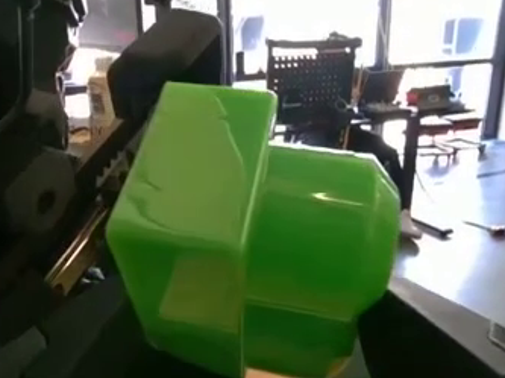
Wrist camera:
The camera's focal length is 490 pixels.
Getting the TCP in line with the green block near (x=241, y=252) takes 5 millimeters left and 22 millimeters up.
